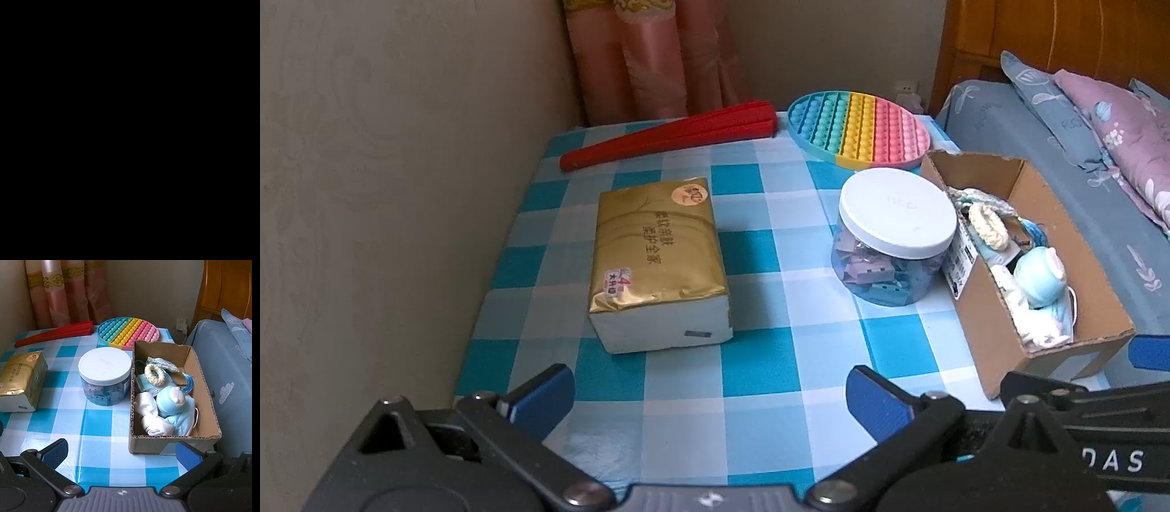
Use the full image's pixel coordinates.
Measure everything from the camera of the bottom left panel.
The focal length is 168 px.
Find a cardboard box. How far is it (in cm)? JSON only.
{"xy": [204, 385], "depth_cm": 27.2}
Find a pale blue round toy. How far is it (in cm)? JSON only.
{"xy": [170, 401], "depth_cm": 24.2}
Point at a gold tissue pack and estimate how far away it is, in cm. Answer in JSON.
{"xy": [20, 381], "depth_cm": 27.5}
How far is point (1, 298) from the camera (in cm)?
35.3
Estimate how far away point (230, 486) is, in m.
0.055
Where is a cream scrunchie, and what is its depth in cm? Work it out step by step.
Position in the image: (154, 374)
Edges: (144, 368), (164, 381)
Size in the image = √((164 − 144)² + (381 − 368)²) = 24 px
Physical size ≈ 4.5 cm
Distance = focal length × physical size / size in the image = 168 × 4.5 / 24 = 31.5 cm
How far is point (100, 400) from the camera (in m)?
0.310
